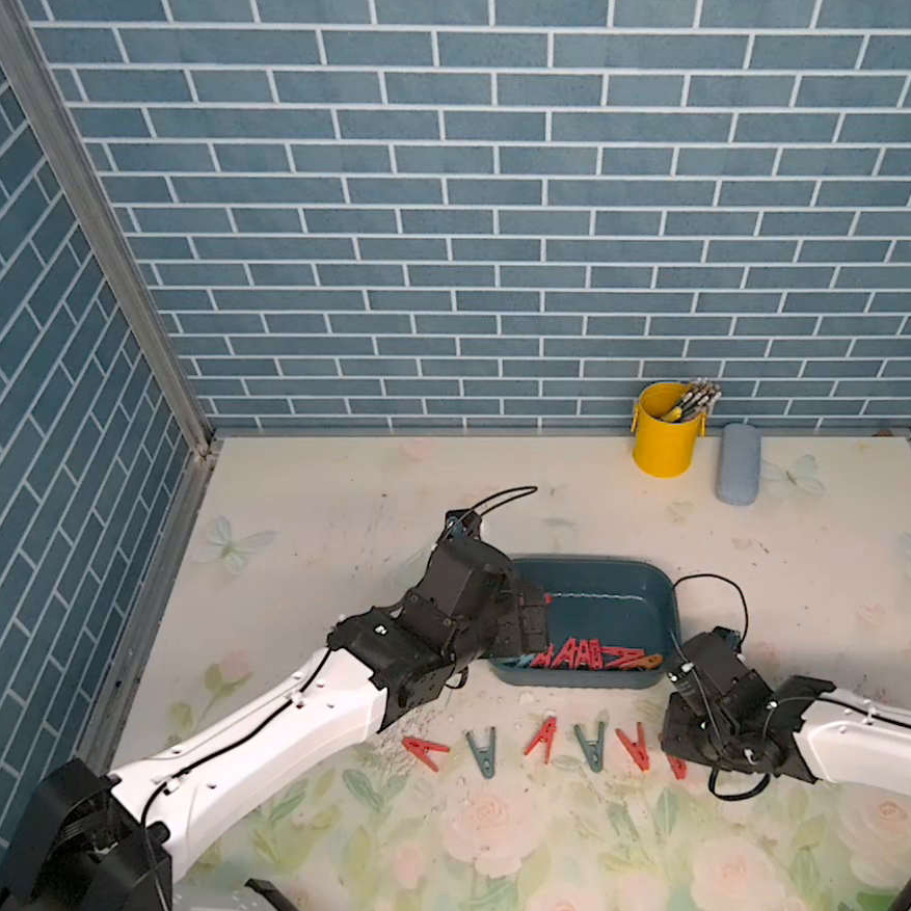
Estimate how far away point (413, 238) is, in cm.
100.8
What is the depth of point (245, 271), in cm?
104.2
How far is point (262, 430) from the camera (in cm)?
127.1
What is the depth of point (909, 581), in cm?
106.3
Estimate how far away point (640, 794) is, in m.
0.871
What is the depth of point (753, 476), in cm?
115.1
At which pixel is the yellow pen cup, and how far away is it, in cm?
(665, 445), 114.8 cm
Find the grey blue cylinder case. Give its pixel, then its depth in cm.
(739, 469), 116.4 cm
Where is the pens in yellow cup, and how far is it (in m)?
(696, 400), 1.049 m
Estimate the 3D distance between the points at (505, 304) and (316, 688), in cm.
69.1
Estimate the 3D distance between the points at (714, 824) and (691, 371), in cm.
64.3
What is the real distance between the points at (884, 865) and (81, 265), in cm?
117.9
